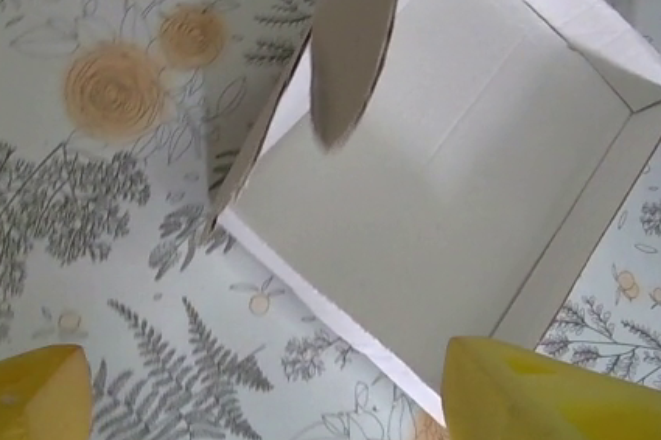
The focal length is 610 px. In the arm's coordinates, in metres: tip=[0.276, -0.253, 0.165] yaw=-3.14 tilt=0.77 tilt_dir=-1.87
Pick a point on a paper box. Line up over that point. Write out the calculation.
Paper box: at (490, 111)
Going straight down, the gripper lands at: (159, 343)
Offset right in the picture ≈ 0.156 m
Offset up in the picture ≈ 0.105 m
Picture right, in the arm's axes = (cos(yaw), sin(yaw)) = (cos(-3.14), sin(-3.14)) = (-1.000, -0.002)
Picture up, in the arm's axes = (-sin(yaw), cos(yaw)) = (0.002, -1.000)
Move = offset right · picture right + offset up · picture up = 0.156 · (-1.000, -0.002) + 0.105 · (0.002, -1.000) = (-0.156, -0.105) m
New position = tip + move = (0.276, -0.253) + (-0.156, -0.105) = (0.120, -0.358) m
Length of the move = √((-0.156)² + (-0.105)²) = 0.188 m
Lined up before the move (within 0.02 m)? 0.188 ≥ 0.02, so no
